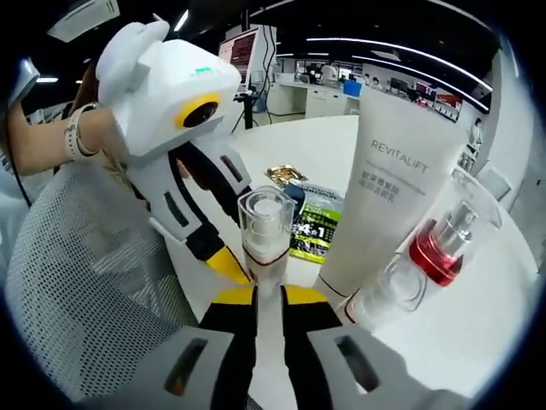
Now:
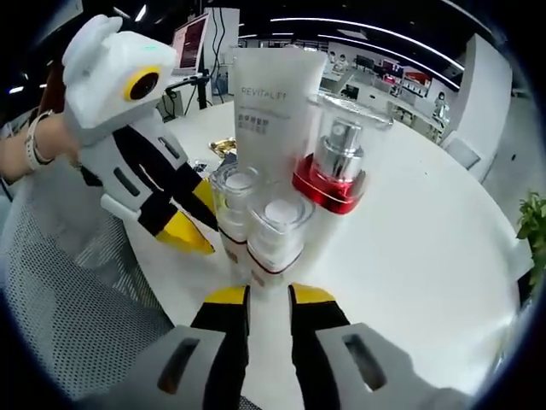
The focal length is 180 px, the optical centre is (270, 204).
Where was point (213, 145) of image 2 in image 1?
[270, 172]
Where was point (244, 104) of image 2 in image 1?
[372, 161]
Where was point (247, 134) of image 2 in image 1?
[370, 195]
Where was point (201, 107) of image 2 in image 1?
[247, 126]
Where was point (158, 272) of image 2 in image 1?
hidden
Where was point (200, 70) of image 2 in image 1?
[249, 87]
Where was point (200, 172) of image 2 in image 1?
hidden
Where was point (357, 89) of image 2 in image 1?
hidden
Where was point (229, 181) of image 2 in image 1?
moved
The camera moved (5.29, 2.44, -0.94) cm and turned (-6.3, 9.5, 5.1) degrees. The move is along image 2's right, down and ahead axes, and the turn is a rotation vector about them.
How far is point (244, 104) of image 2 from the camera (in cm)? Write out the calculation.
Match in image 1: (372, 161)
Lens distortion: too large to triangulate
Estimated depth ≈ 9.6 cm
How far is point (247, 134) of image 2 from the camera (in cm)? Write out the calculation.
Match in image 1: (370, 195)
Lens distortion: too large to triangulate
Estimated depth ≈ 10.6 cm
